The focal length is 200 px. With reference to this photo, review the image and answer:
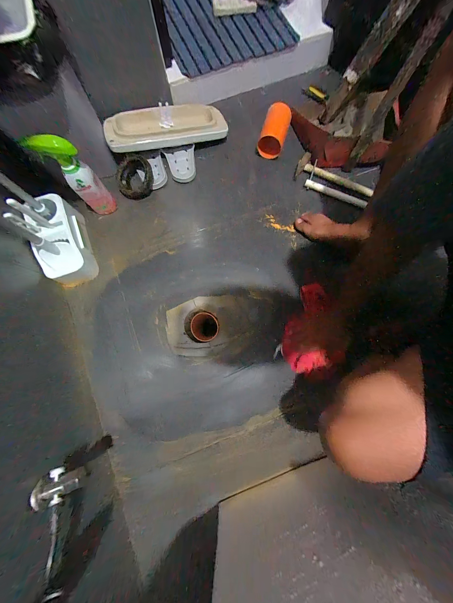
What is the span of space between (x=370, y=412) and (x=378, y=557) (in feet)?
0.611

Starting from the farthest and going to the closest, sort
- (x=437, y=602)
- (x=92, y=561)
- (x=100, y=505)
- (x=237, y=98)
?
(x=237, y=98) → (x=100, y=505) → (x=92, y=561) → (x=437, y=602)

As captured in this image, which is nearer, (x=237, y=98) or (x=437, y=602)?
(x=437, y=602)

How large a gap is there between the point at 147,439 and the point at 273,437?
32.9cm

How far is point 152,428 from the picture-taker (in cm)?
53.3

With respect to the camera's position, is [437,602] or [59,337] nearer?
[437,602]

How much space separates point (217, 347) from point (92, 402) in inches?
13.87

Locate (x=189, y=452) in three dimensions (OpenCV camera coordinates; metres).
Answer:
(-0.094, 0.392, 0.526)

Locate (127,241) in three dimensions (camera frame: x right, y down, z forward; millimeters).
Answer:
(-314, -190, 646)

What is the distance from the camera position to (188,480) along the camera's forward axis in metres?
0.508

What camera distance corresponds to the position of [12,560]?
0.340m

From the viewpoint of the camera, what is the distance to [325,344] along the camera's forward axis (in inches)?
21.11

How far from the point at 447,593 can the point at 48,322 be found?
2.730ft

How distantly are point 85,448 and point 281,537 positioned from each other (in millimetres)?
457

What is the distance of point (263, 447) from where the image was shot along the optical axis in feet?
1.756

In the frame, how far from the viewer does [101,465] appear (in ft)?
1.629

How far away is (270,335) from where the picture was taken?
584 mm

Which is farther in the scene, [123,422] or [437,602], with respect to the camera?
[123,422]

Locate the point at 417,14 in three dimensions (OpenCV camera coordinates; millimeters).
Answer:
(439, -660, 468)

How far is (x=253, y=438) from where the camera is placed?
0.539 m

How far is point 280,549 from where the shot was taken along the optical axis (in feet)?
1.095

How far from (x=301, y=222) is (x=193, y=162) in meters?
0.397

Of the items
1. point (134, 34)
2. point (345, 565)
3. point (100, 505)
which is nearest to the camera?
point (345, 565)
